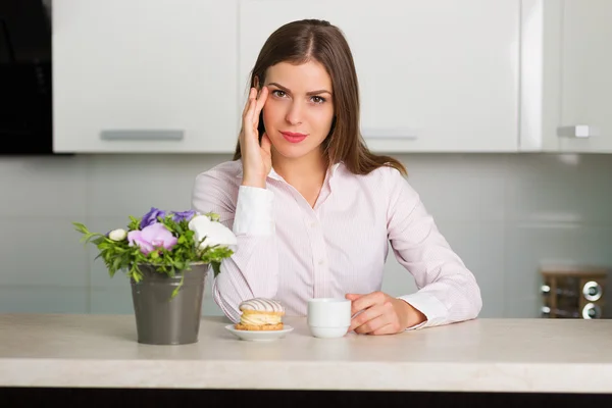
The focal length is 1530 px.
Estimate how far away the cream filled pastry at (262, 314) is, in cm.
255.5
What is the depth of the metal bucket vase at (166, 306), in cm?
248.0
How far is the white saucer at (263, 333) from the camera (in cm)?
253.0
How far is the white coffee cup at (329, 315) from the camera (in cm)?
256.3
